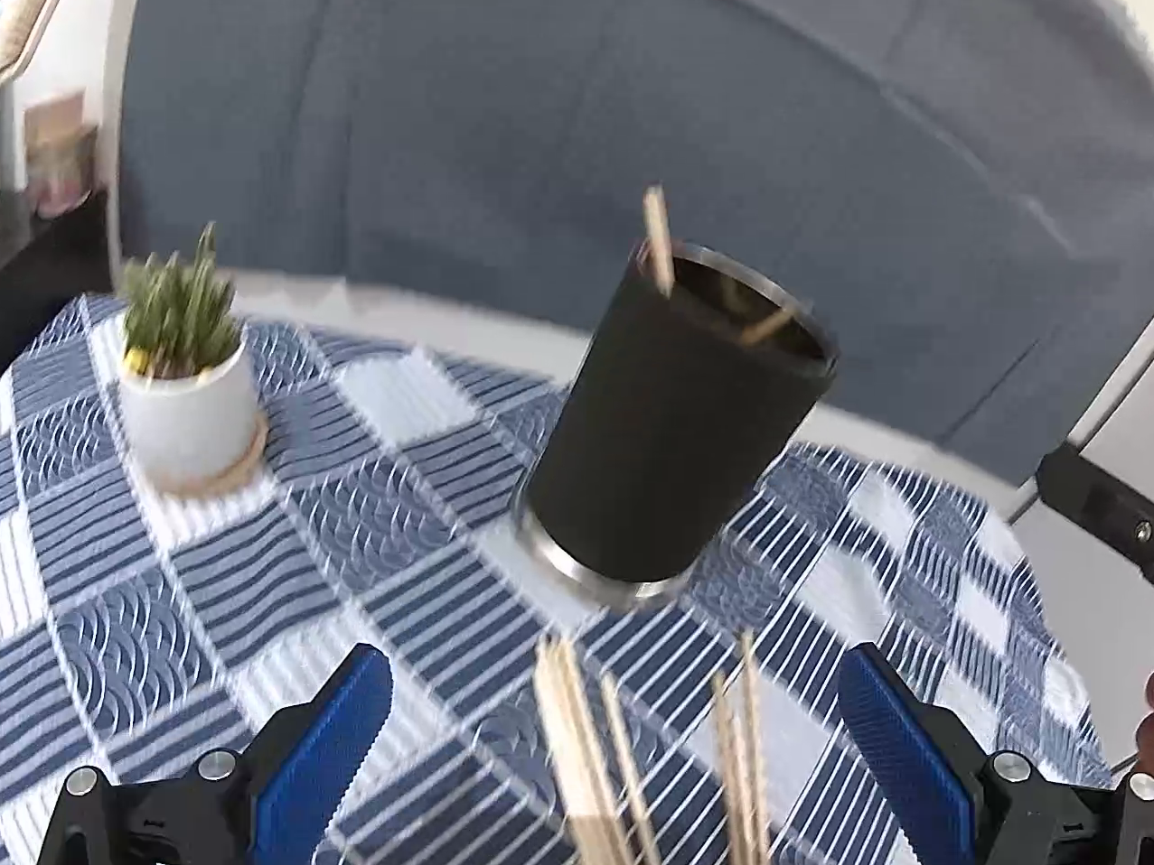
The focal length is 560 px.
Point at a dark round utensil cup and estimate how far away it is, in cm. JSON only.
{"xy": [676, 416], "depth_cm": 21.8}
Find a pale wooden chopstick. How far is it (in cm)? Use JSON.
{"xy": [566, 758], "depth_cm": 22.5}
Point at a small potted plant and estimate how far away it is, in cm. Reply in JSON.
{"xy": [194, 424], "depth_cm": 20.2}
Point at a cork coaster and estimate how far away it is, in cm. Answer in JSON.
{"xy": [244, 469], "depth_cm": 24.7}
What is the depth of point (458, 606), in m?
0.258
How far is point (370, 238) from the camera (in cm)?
36.8
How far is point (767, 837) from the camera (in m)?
0.229
